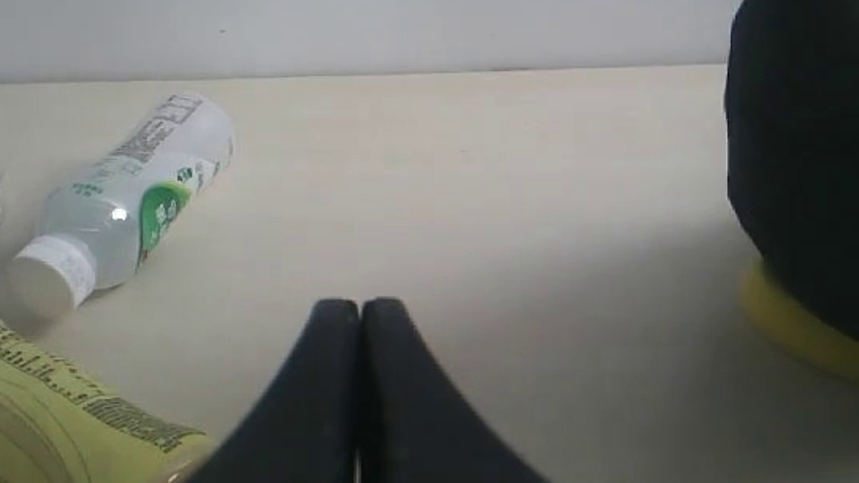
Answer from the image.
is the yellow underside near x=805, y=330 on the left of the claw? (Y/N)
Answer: N.
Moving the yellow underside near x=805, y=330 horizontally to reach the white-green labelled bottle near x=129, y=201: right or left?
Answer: Left.
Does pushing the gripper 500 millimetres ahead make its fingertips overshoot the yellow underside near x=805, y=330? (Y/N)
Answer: Y.
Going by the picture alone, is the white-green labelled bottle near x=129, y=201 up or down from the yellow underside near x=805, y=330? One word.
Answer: Up.
